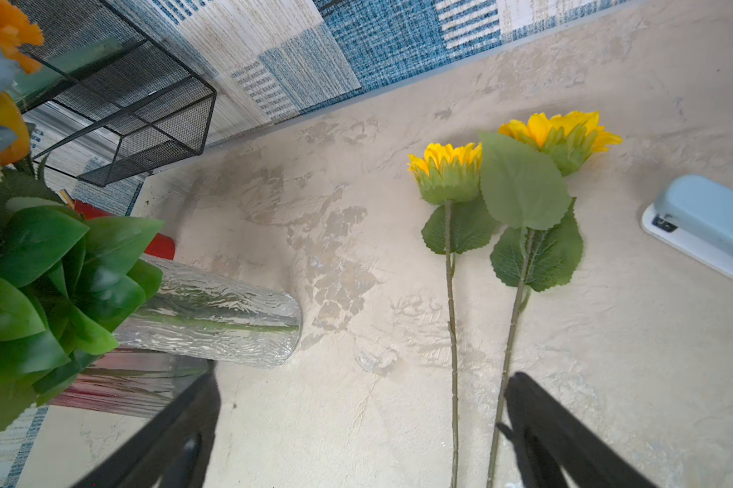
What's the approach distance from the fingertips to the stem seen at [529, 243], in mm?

168 millimetres.

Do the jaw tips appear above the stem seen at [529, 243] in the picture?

No.

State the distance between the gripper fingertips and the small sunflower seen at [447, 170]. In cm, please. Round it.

23 centimetres.

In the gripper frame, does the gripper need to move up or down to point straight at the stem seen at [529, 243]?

Down.

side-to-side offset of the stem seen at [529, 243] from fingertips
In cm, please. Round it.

14 centimetres to the right.

